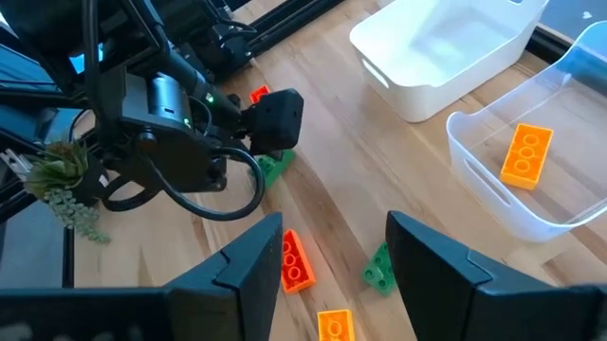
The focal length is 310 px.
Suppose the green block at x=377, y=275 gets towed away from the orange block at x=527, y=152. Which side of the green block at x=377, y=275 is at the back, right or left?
Right
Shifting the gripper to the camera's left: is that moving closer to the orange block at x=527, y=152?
No
